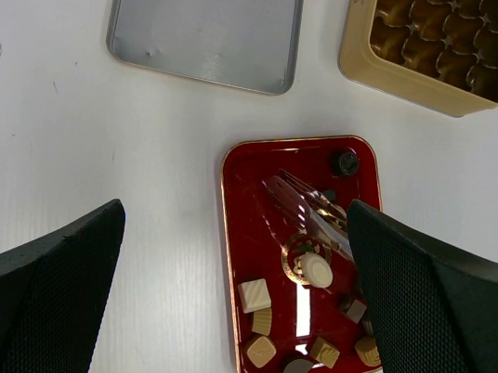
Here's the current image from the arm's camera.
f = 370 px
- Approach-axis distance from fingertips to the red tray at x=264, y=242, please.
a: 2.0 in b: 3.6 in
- b
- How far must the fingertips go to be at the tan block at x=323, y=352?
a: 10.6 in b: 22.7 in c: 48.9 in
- a
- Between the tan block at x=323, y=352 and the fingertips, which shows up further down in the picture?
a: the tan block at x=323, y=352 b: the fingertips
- a
